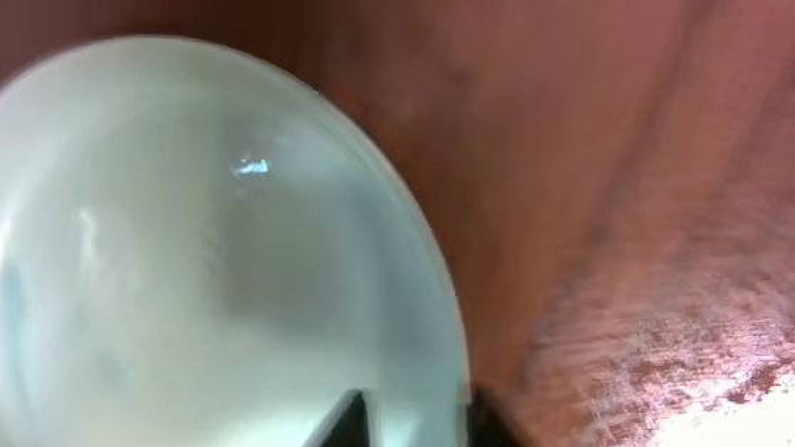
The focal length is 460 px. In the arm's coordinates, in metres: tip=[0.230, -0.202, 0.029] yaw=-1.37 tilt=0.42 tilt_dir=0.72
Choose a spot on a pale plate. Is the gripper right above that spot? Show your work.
Pale plate: pixel (202, 282)
Spot straight below the gripper: (433, 370)
Offset right in the image ≈ -0.073 m
Offset up in the image ≈ 0.022 m
Image right, in the arm's axes = (cos(yaw), sin(yaw)) = (cos(-1.37), sin(-1.37)) = (0.199, -0.980)
Image up, in the arm's axes = (-sin(yaw), cos(yaw)) = (0.980, 0.199)
Move = offset right * image right + offset up * image up = -0.073 * (0.199, -0.980) + 0.022 * (0.980, 0.199) = (0.007, 0.076) m
Target = tip + move = (0.230, -0.202) + (0.007, 0.076) = (0.237, -0.126) m
Distance to move = sqrt(0.007^2 + 0.076^2) = 0.076 m
Lined up (within 0.02 m)? 0.076 >= 0.02, so no
